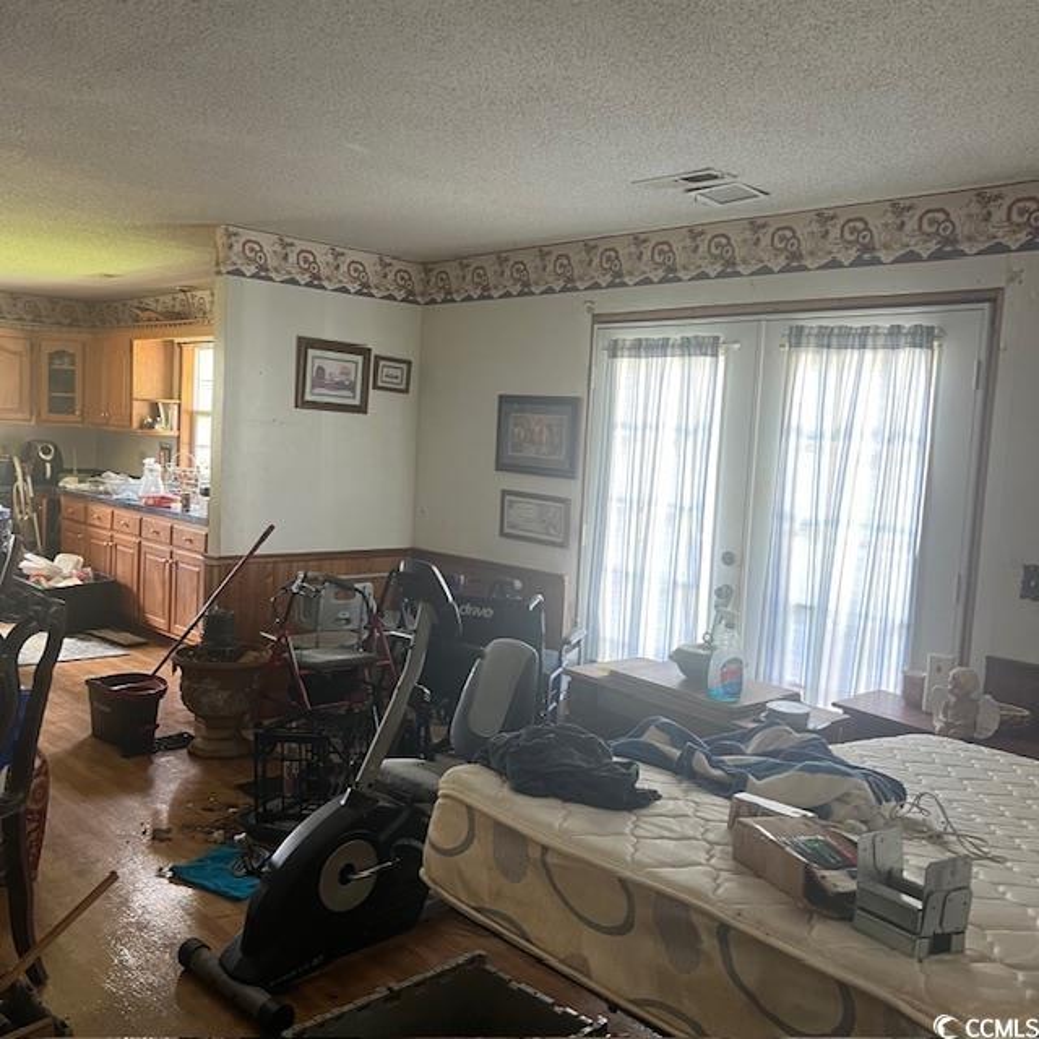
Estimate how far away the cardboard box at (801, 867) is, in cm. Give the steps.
Endpoints: (730, 829), (856, 886)
Actual span ≈ 25.4 cm
Span in pixels = √((856 − 730)² + (886 − 829)²) = 138 px
Focal length ≈ 1030 px
Depth = focal length × actual span / span in pixels = 1030 × 25.4 / 138 = 189.6 cm
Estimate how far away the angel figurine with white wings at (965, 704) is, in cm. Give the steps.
Endpoints: (966, 666), (966, 741)
Actual span ≈ 25.2 cm
Span in pixels = 741 − 666 = 75 px
Depth = focal length × actual span / span in pixels = 1030 × 25.2 / 75 = 346.1 cm
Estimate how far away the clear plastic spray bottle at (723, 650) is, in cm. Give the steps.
Endpoints: (730, 611), (724, 702)
Actual span ≈ 33.5 cm
Span in pixels = √((730 − 724)² + (702 − 611)²) = 91 px
Depth = focal length × actual span / span in pixels = 1030 × 33.5 / 91 = 379.2 cm
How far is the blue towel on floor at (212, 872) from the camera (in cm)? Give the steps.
Endpoints: (170, 865), (252, 892)
Actual span ≈ 28.6 cm
Span in pixels = √((252 − 170)² + (892 − 865)²) = 86 px
Depth = focal length × actual span / span in pixels = 1030 × 28.6 / 86 = 342.5 cm
